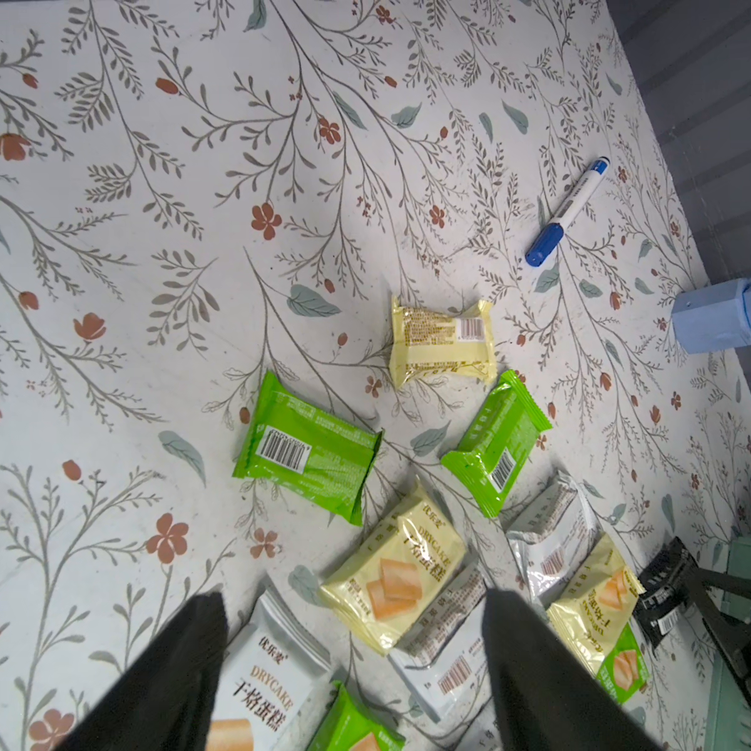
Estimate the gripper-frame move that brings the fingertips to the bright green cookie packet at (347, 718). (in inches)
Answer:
For the tool tip to get to the bright green cookie packet at (347, 718), move it 0.0 inches to the left, 6.1 inches down and 2.2 inches forward.
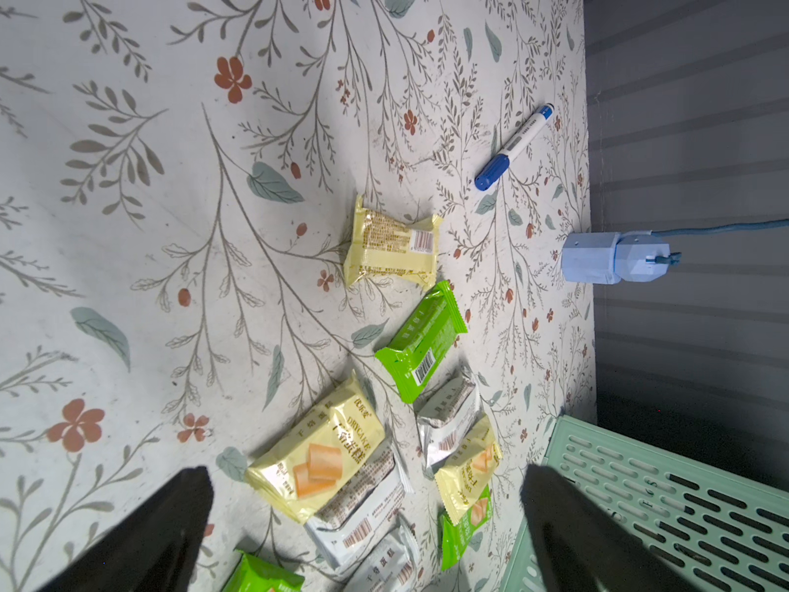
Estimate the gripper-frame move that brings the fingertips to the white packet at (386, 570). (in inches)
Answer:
For the tool tip to get to the white packet at (386, 570), move it 0.8 inches to the right, 7.9 inches down and 2.9 inches forward.
